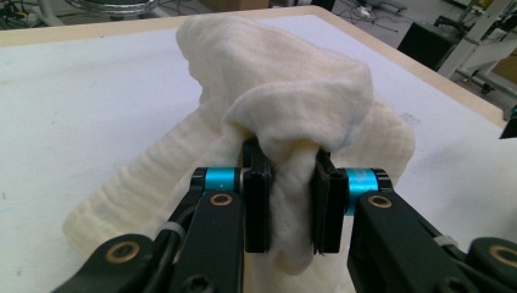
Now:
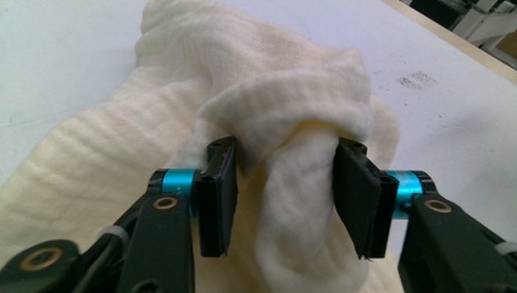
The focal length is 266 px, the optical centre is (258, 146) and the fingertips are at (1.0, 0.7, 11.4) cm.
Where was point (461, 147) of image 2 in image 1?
[438, 175]
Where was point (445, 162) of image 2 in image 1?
[425, 189]
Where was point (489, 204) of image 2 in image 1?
[460, 221]
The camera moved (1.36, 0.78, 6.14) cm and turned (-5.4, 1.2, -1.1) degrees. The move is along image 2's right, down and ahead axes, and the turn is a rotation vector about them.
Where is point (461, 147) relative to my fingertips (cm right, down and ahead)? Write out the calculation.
Same point in image 1: (438, 175)
Lens distortion: small
Corrected for the turn = (438, 175) rotated by (5.4, -1.2, 1.1) degrees = (429, 153)
Shift in x = 429 − 461 = -32 px
Pixels from centre = 429 − 258 = 171 px
Depth = (focal length × move right − pixels from centre × move ahead) / shift = (266 × 1.36 − 171 × 6.14) / (-32) = (361.76 − 1049.94) / (-32) = -688.18 / (-32) = 21.5 cm
Right of the camera ≈ 16.6 cm
Down from the camera ≈ 0.0 cm
From the fingertips = (right, down, depth) − fingertips = (16.6, 0.0, 21.5) − (1.0, 0.7, 11.4) = (15.6, -0.7, 10.1) cm
Would the fingertips close on that exact spot? no
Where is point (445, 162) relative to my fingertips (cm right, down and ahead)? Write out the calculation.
Same point in image 1: (425, 189)
Lens distortion: small
Corrected for the turn = (425, 189) rotated by (5.4, -1.2, 1.1) degrees = (415, 166)
Shift in x = 415 − 445 = -30 px
Pixels from centre = 415 − 258 = 157 px
Depth = (focal length × move right − pixels from centre × move ahead) / shift = (266 × 1.36 − 157 × 6.14) / (-30) = (361.76 − 963.98) / (-30) = -602.22 / (-30) = 20.1 cm
Right of the camera ≈ 14.3 cm
Down from the camera ≈ 1.3 cm
From the fingertips = (right, down, depth) − fingertips = (14.3, 1.3, 20.1) − (1.0, 0.7, 11.4) = (13.3, 0.6, 8.7) cm
Would the fingertips close on that exact spot? no
